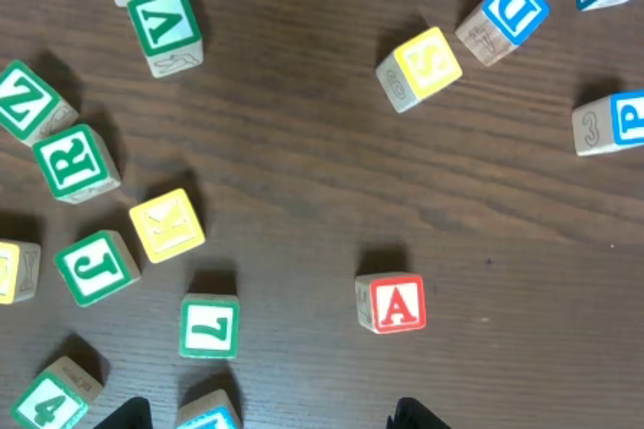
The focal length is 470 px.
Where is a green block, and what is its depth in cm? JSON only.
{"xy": [211, 311], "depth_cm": 24.1}
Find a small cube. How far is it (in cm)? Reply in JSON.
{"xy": [208, 428], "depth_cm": 24.2}
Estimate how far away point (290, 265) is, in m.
0.274
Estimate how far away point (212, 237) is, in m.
0.269
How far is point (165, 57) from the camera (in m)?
0.239
